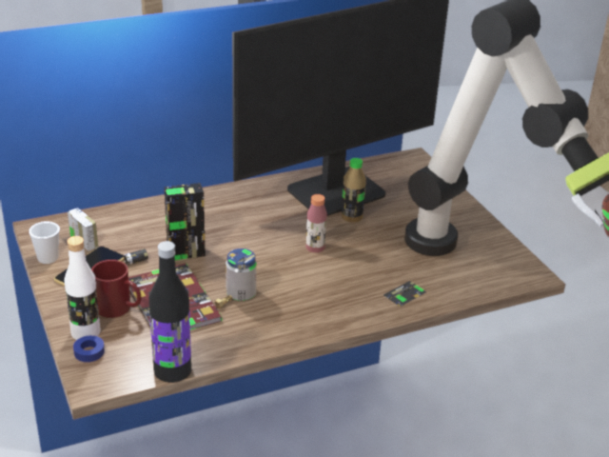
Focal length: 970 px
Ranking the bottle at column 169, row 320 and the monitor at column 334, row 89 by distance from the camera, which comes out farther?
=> the monitor
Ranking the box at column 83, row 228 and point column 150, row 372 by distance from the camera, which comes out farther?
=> the box at column 83, row 228
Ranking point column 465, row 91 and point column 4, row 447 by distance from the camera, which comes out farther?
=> point column 4, row 447
